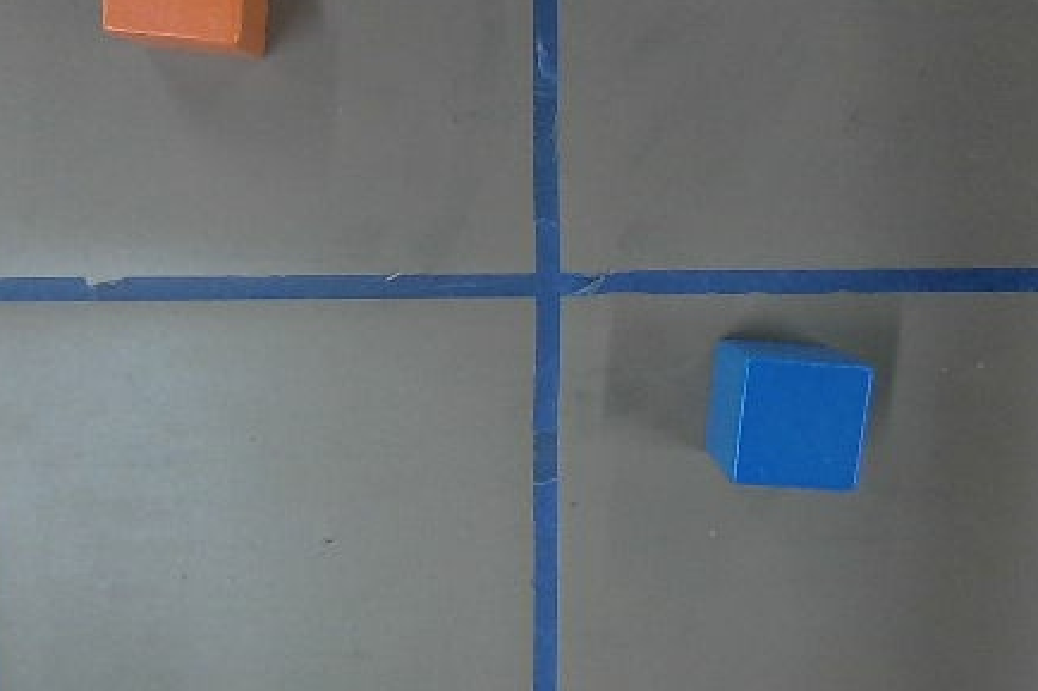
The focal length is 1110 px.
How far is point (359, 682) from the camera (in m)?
0.49
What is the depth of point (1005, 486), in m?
0.48
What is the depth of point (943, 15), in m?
0.44
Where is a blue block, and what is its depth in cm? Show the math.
Pixel: (788, 402)
Edge pixels: (711, 409), (864, 422)
Size in pixels = √((864 − 711)² + (422 − 409)²) = 154 px
True size ≈ 6.0 cm
Distance = focal length × true size / size in pixels = 1110 × 6.0 / 154 = 43.2 cm
